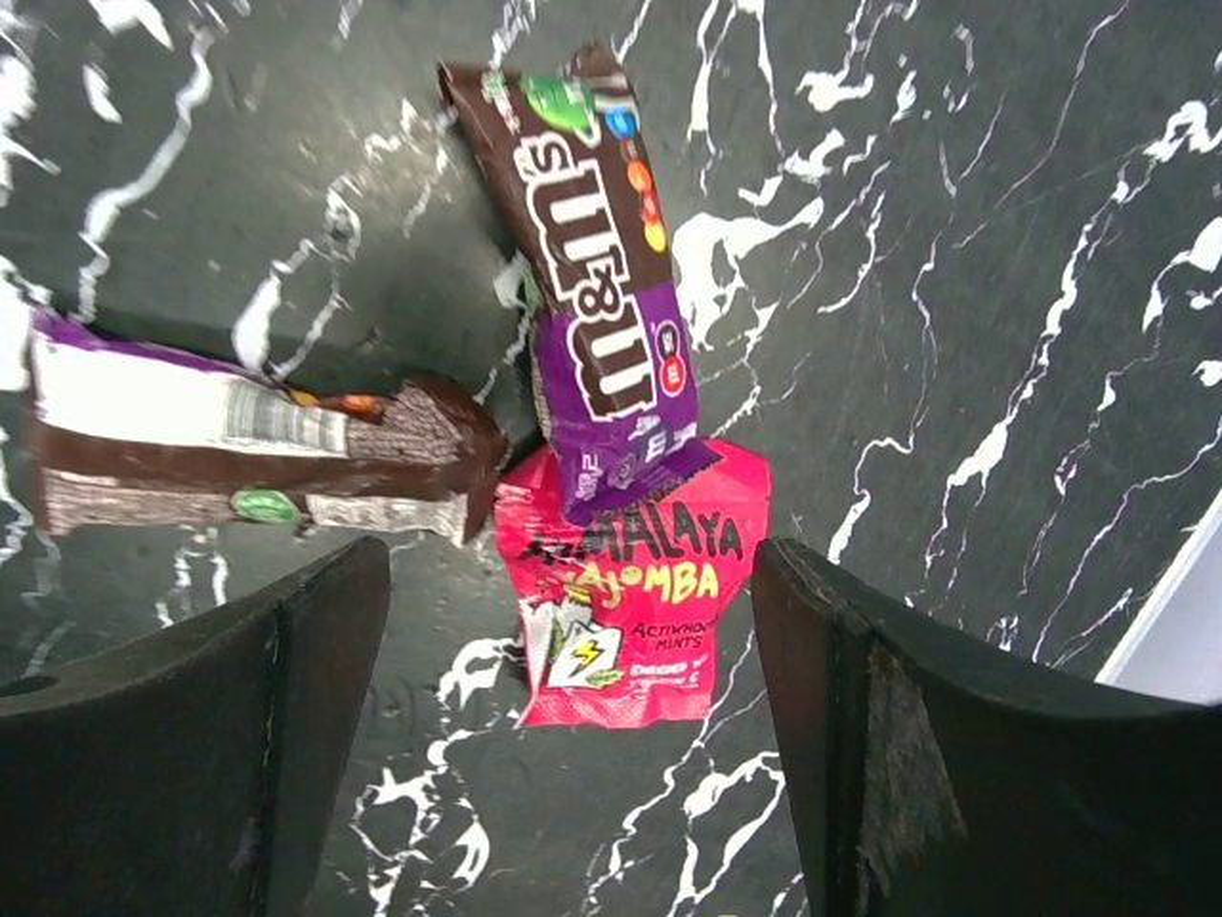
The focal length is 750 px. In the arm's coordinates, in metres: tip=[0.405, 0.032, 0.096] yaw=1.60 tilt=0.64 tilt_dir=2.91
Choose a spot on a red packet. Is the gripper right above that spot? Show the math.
Red packet: pixel (631, 593)
Where the gripper would land: (527, 455)
Gap right in the image ≈ 0.030 m
Gap up in the image ≈ -0.043 m
Image right, in the arm's axes = (cos(yaw), sin(yaw)) = (cos(1.60), sin(1.60)) = (-0.029, 1.000)
Image up, in the arm's axes = (-sin(yaw), cos(yaw)) = (-1.000, -0.029)
Move = gap right * image right + gap up * image up = 0.030 * (-0.029, 1.000) + (-0.043) * (-1.000, -0.029) = (0.042, 0.031) m
New position = tip + move = (0.405, 0.032) + (0.042, 0.031) = (0.447, 0.063) m
Distance to move = sqrt(0.042^2 + 0.031^2) = 0.052 m
Lined up (within 0.02 m)? 0.052 >= 0.02, so no
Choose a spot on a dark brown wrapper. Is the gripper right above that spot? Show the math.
Dark brown wrapper: pixel (249, 444)
Where the gripper would land: (527, 455)
Gap right in the image ≈ -0.071 m
Gap up in the image ≈ 0.011 m
Image right, in the arm's axes = (cos(yaw), sin(yaw)) = (cos(1.60), sin(1.60)) = (-0.029, 1.000)
Image up, in the arm's axes = (-sin(yaw), cos(yaw)) = (-1.000, -0.029)
Move = gap right * image right + gap up * image up = -0.071 * (-0.029, 1.000) + 0.011 * (-1.000, -0.029) = (-0.009, -0.071) m
New position = tip + move = (0.405, 0.032) + (-0.009, -0.071) = (0.396, -0.039) m
Distance to move = sqrt((-0.009)^2 + (-0.071)^2) = 0.072 m
Lined up (within 0.02 m)? 0.072 >= 0.02, so no
